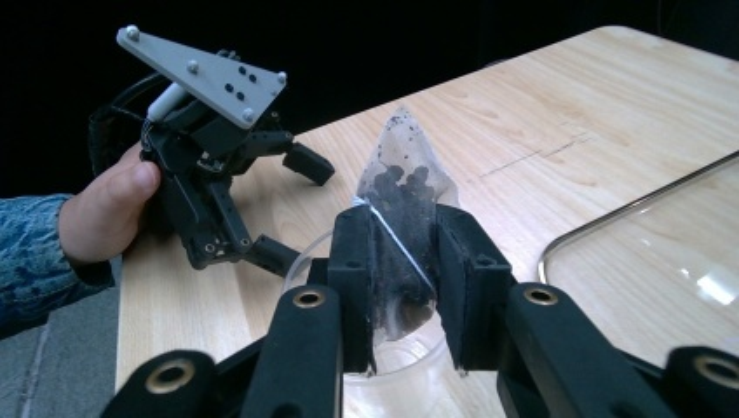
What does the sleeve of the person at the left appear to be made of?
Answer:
The sleeve appears to be made of blue denim fabric.
Find the distance between the spot at pixel (161,46) and the camera. Give it in centimetres.
Answer:
18.1cm
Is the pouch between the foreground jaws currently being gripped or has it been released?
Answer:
It is being gripped.
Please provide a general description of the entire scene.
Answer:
A black gripper in the foreground holds a translucent pouch with dark contents above a round, clear dish on a light wood-grain table. To the left, a person's hand steadies a second black mechanical gripper topped with a grey triangular plate bearing small round markers. A clear, rimmed object lies on the right side of the table, and the background is dark.
Which of the two, the tea bag at pixel (403,187) or the spot at pixel (530,178), is further from the camera?
Answer:
the spot at pixel (530,178)
Distance from the spot at pixel (169,58) to the tea bag at pixel (403,187) in centimetres?
Answer:
15.2cm
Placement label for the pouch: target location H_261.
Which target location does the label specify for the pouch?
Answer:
Location H_261.
distance from camera to the spot at pixel (537,274) in centimetres?
Answer:
24.0cm
